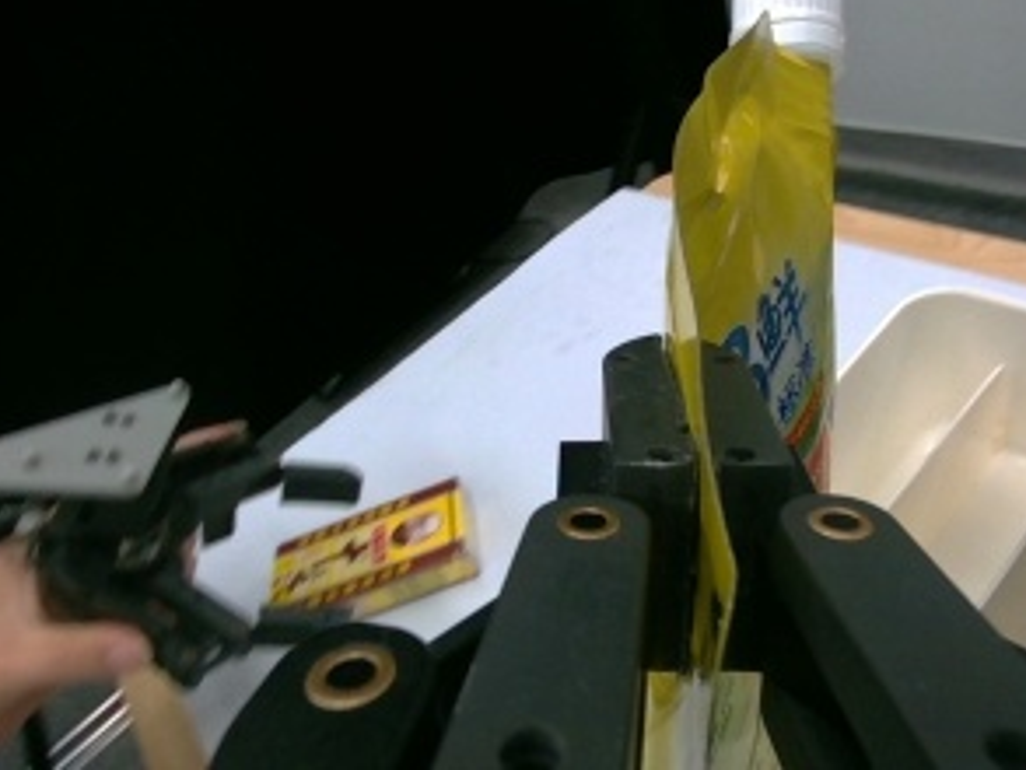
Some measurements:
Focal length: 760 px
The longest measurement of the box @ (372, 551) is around 124 millimeters.
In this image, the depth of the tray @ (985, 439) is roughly 353 millimeters.
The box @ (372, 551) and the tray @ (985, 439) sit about 326 millimeters from each other.
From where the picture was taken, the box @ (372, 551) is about 431 millimeters away.
